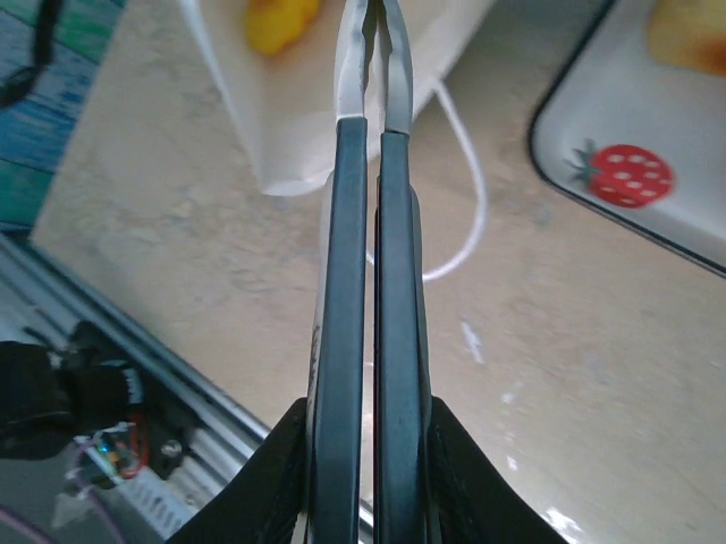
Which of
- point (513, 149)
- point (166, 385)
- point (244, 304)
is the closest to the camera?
point (513, 149)

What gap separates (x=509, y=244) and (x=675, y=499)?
185 mm

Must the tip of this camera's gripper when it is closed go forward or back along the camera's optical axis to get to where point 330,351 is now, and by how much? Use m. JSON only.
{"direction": "back", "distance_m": 0.017}

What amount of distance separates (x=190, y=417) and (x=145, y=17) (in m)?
0.449

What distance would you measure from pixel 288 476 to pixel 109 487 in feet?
1.638

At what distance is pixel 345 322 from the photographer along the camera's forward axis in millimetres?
80

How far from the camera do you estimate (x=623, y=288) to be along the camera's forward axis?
28.8 centimetres

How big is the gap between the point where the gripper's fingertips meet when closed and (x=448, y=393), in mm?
245

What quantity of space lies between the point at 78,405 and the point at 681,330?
45.8 cm

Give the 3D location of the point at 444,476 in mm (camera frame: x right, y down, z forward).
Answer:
(12, 31, 66)

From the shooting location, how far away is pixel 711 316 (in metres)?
0.268

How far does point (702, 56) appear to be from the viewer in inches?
10.30

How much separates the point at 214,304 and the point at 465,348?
0.779ft

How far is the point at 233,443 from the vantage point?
1.304 ft

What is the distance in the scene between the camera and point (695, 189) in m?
0.276

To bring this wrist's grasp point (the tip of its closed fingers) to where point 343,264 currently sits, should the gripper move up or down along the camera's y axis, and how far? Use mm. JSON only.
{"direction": "up", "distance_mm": 33}

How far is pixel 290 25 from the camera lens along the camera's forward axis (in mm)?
381

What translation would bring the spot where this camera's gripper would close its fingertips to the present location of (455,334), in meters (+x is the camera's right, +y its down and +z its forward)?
(0.067, 0.016, 0.233)

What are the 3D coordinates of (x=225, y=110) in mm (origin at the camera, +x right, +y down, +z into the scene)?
(-138, -159, 443)

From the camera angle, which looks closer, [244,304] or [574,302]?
[574,302]

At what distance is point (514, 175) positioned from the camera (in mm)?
324

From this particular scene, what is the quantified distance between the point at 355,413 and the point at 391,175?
0.161ft

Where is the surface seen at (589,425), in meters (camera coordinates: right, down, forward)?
(0.147, 0.102, 0.287)

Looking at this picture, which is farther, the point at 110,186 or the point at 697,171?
the point at 110,186

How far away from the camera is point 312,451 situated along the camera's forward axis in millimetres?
73

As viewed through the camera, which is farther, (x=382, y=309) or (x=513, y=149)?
(x=513, y=149)

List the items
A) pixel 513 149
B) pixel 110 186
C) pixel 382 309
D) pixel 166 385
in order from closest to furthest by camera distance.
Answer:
pixel 382 309, pixel 513 149, pixel 166 385, pixel 110 186
